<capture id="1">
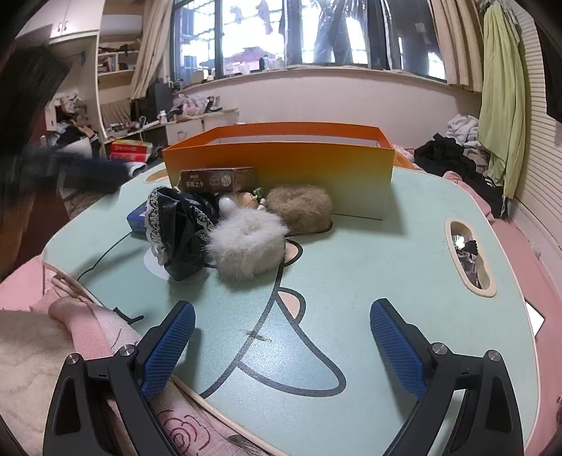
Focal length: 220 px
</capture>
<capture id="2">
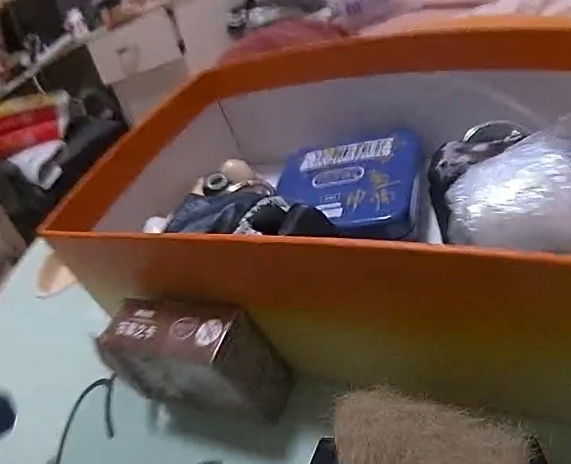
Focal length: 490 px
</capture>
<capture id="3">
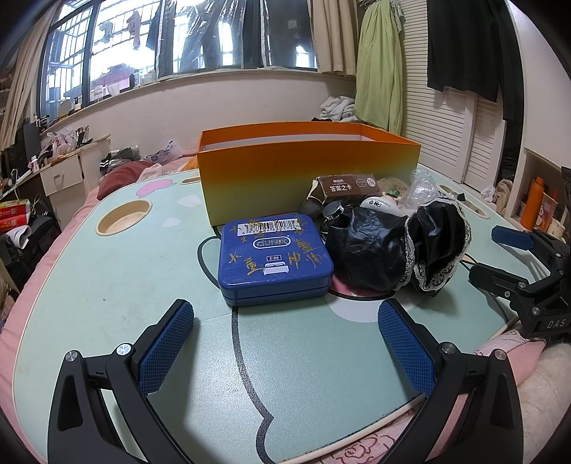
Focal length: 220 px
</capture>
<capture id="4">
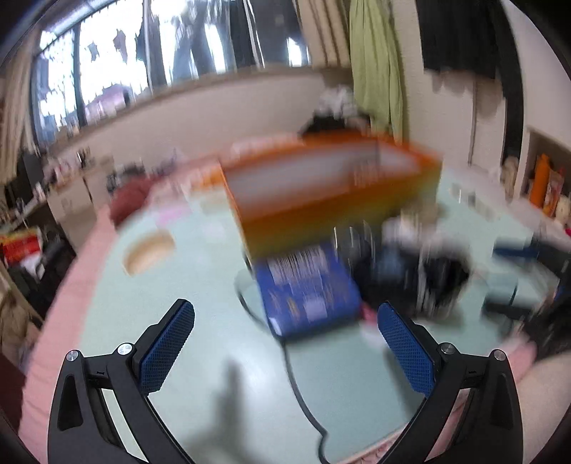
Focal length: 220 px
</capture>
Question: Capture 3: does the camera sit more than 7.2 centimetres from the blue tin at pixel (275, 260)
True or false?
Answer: True

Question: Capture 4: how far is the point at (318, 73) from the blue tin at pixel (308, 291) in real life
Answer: I get 161.4 centimetres.

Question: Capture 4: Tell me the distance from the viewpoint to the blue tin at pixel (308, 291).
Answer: Approximately 14.1 centimetres.

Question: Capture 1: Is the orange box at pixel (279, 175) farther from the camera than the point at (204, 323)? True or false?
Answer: True

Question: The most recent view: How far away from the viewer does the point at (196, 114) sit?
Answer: Looks like 117.3 centimetres.

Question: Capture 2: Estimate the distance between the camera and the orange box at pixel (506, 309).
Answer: Approximately 9.6 centimetres.

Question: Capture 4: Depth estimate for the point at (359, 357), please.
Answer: Maybe 11.9 centimetres.

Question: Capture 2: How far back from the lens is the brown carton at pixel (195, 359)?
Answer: The brown carton at pixel (195, 359) sits about 13.7 centimetres away.

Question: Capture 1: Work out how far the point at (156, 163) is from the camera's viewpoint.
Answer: 155.0 centimetres, roughly.

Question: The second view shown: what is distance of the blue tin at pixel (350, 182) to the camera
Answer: Maybe 20.4 centimetres.

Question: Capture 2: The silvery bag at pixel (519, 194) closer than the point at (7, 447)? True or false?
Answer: True

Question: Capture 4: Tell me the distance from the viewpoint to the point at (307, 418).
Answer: Somewhere near 9.3 centimetres.

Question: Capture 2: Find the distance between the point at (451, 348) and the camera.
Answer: Maybe 11.5 centimetres.

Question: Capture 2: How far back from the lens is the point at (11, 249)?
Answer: Depth: 176.9 centimetres.

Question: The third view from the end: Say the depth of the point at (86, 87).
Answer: Estimated at 166.8 centimetres.

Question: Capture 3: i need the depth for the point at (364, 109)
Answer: Roughly 109.6 centimetres from the viewpoint.

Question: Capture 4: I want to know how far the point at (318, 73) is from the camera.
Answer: It's 120.6 centimetres away.

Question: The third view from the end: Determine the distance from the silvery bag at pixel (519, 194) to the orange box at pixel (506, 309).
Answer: It comes to 4.1 centimetres.

